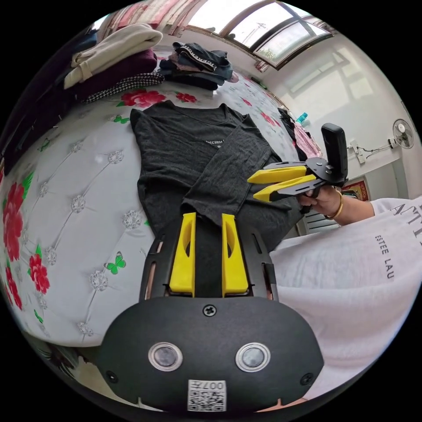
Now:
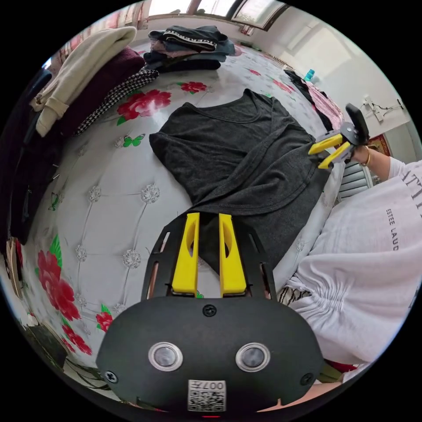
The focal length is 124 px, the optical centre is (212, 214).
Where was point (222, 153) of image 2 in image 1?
[180, 135]
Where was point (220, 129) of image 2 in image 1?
[185, 121]
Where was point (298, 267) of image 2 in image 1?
hidden
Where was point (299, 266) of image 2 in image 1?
hidden
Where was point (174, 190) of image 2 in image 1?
[130, 150]
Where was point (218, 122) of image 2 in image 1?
[187, 117]
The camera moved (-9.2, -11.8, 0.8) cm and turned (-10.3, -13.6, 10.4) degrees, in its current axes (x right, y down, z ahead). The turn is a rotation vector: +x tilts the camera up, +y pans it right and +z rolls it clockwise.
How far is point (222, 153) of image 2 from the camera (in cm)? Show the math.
In image 1: (180, 135)
Lens distortion: too large to triangulate
Depth by eye ≈ 27.5 cm
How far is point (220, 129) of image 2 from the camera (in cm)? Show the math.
In image 1: (185, 121)
Lens distortion: too large to triangulate
Depth by eye ≈ 28.4 cm
